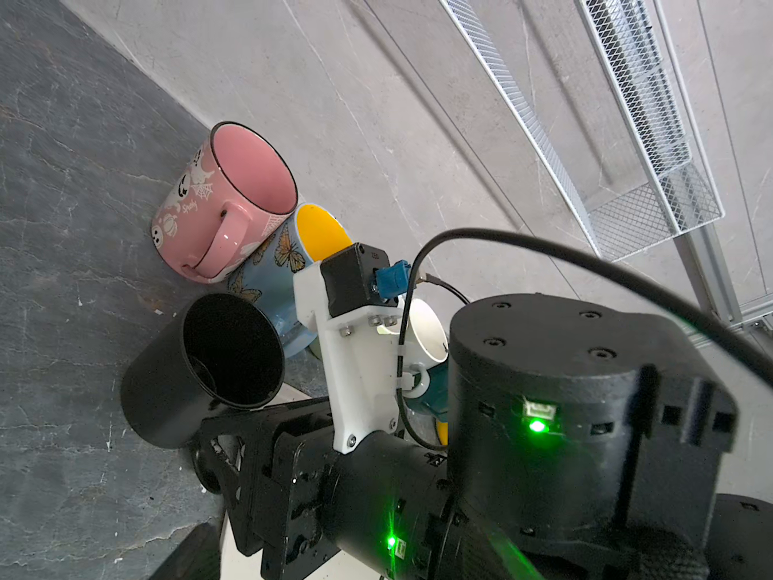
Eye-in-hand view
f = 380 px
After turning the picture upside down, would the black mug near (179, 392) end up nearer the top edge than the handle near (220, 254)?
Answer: Yes.
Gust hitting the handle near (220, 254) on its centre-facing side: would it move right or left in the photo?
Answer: Left.
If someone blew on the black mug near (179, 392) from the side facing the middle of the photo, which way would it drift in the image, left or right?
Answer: Left.
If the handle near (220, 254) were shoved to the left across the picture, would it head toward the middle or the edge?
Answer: The edge.
